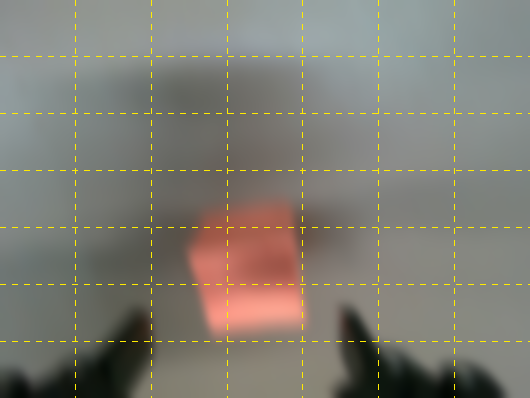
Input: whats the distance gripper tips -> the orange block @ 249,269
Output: 0.033 m.
